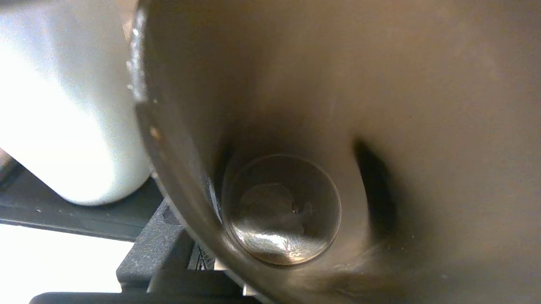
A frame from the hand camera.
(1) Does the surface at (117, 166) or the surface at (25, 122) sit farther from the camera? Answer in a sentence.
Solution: Between the surface at (117, 166) and the surface at (25, 122), the more distant from the lens is the surface at (117, 166).
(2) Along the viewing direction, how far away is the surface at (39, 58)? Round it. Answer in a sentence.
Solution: The distance from the camera to the surface at (39, 58) comes out to 9 cm.
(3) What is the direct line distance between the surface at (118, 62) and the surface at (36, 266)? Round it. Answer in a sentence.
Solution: The surface at (36, 266) lies at a distance from the surface at (118, 62) of about 11 cm.
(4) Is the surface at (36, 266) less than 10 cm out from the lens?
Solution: No
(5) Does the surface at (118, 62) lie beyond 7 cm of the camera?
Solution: Yes
